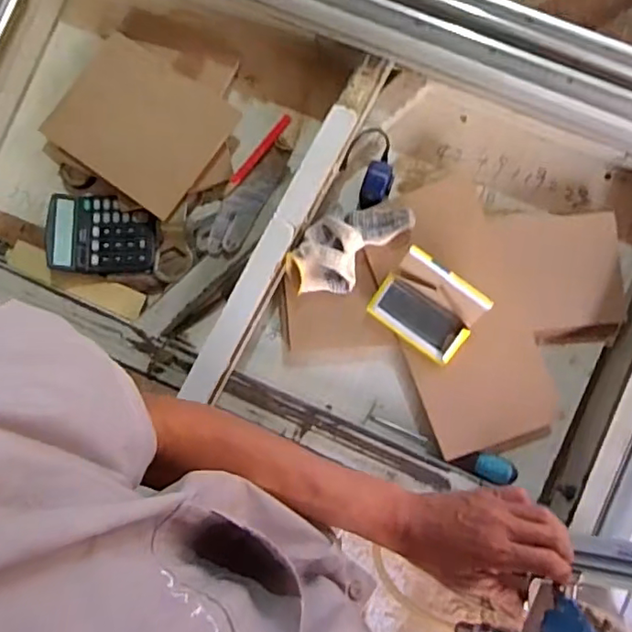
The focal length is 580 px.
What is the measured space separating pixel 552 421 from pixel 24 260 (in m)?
0.809

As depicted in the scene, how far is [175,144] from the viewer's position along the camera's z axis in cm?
83.7

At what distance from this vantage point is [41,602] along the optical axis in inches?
8.47

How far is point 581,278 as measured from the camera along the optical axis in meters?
0.787

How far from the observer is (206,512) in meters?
0.315

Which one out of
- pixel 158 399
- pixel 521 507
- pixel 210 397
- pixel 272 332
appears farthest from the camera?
pixel 272 332

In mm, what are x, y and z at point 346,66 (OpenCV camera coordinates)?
(44, -359, 831)

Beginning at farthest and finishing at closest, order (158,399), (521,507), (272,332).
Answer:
(272,332) > (521,507) > (158,399)

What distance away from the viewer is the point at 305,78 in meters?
0.868

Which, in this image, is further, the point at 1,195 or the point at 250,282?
the point at 1,195

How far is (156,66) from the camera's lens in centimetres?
85.2

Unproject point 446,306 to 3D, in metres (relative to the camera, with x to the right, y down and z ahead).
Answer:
(0.175, -0.013, 0.774)

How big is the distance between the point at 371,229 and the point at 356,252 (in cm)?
3.8

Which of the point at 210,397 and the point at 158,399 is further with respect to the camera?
the point at 210,397

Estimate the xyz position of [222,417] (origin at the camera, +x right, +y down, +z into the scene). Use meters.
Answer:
(-0.076, 0.082, 0.468)

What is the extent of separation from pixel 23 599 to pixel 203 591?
10.3cm

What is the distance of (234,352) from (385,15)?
47.5 cm

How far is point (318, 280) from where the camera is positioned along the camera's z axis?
781mm

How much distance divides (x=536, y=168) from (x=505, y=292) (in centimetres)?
19.5

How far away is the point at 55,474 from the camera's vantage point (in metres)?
0.235

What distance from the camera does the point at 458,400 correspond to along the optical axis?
781mm

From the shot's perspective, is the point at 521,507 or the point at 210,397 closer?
the point at 521,507

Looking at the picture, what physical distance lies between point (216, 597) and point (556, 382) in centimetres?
63.9
